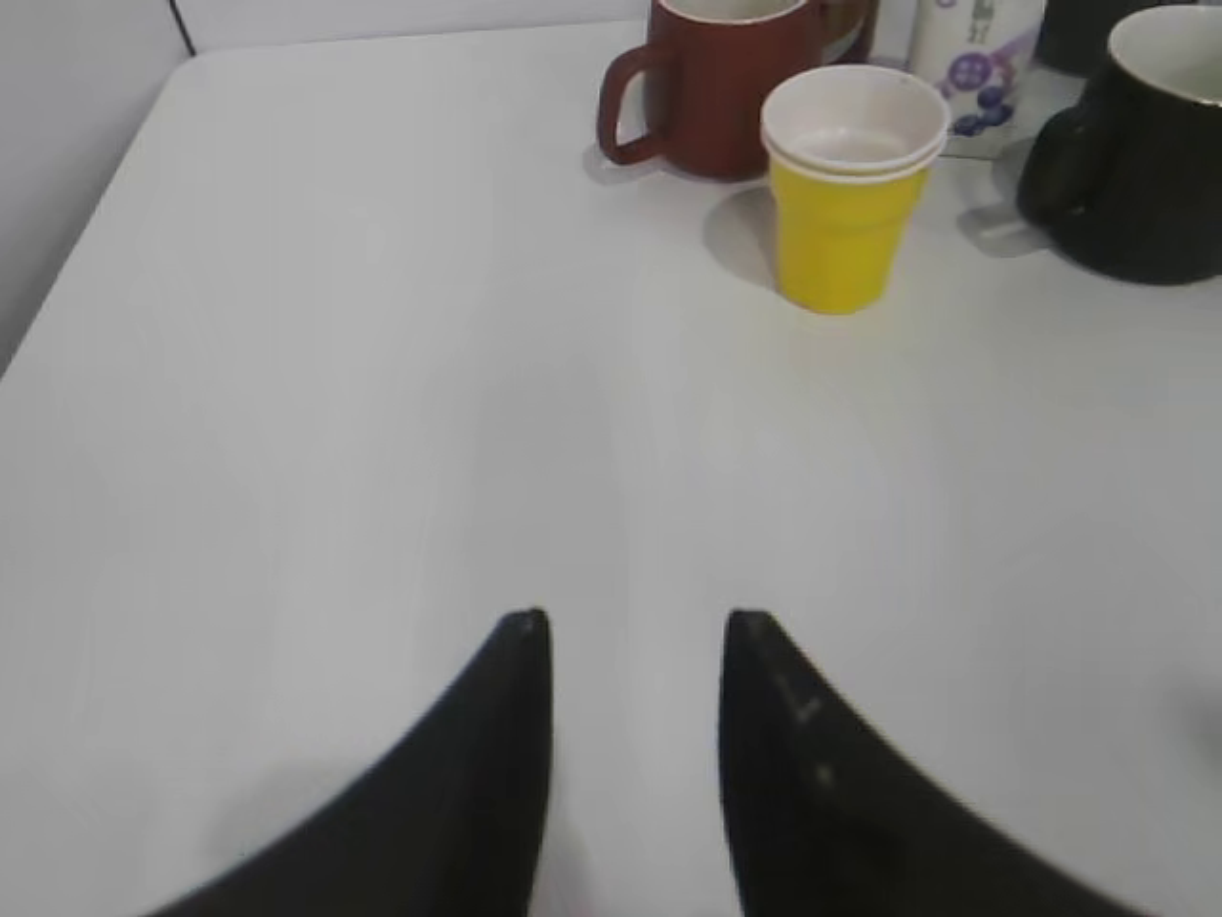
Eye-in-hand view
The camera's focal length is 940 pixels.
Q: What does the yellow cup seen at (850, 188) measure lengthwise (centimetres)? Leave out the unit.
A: 10.1
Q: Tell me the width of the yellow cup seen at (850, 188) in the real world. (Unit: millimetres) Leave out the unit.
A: 59
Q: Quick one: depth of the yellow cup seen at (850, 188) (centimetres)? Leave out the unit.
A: 36.3
